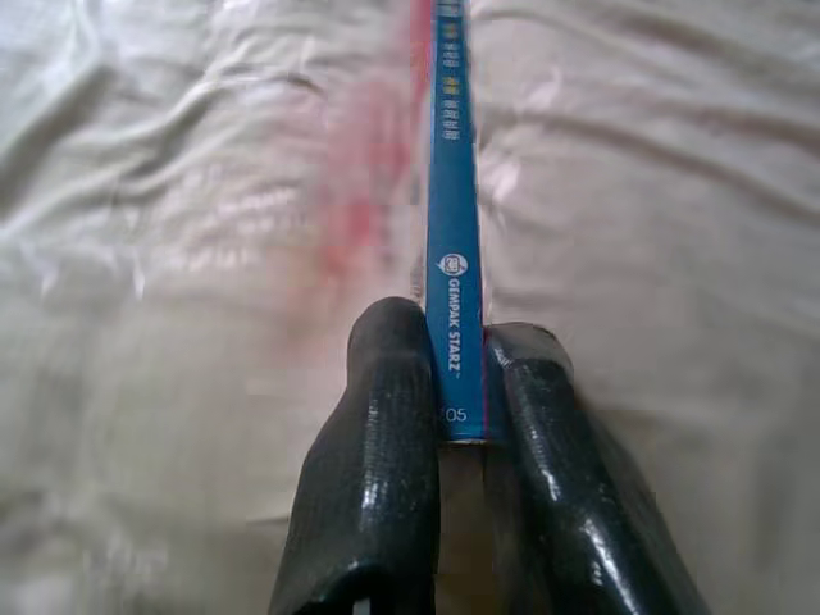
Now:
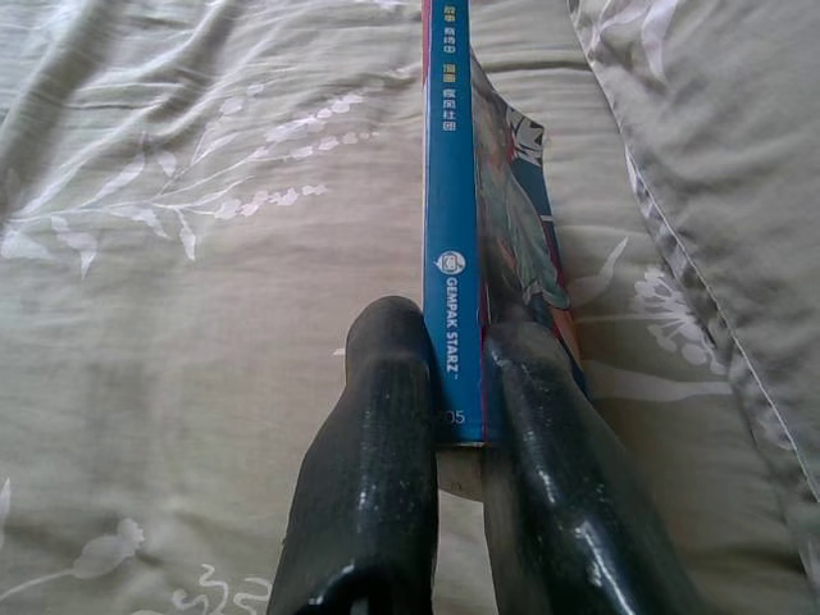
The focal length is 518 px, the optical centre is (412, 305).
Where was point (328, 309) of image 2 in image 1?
[245, 352]
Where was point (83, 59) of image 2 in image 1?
[71, 119]
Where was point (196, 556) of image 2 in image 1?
[106, 530]
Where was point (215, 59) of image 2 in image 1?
[185, 139]
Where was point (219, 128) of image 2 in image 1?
[180, 196]
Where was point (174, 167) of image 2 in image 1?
[138, 219]
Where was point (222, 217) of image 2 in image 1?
[170, 268]
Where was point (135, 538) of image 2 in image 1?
[55, 513]
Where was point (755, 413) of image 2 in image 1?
hidden
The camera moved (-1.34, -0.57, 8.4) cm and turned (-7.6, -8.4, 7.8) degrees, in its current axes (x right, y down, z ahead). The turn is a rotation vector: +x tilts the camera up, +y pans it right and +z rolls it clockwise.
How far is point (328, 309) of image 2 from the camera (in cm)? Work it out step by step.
Same point in image 1: (245, 352)
Lens distortion: small
Corrected for the turn = (245, 352) rotated by (7.6, 8.4, -7.8) degrees = (329, 299)
Shift in y = 299 - 309 = -10 px
Pixels from centre = 299 - 305 = -6 px
Depth = (focal length * move down - pixels from centre * move ahead) / shift = (518 * (-0.57) - (-6) * 8.4) / (-10) = (-295.26 - (-50.4)) / (-10) = -244.86 / (-10) = 24.5 cm
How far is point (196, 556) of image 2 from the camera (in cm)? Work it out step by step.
Same point in image 1: (106, 530)
Lens distortion: small
Corrected for the turn = (106, 530) rotated by (7.6, 8.4, -7.8) degrees = (237, 470)
Shift in y = 470 - 556 = -86 px
Pixels from centre = 470 - 305 = 165 px
Depth = (focal length * move down - pixels from centre * move ahead) / shift = (518 * (-0.57) - 165 * 8.4) / (-86) = (-295.26 - 1386) / (-86) = -1681.26 / (-86) = 19.5 cm
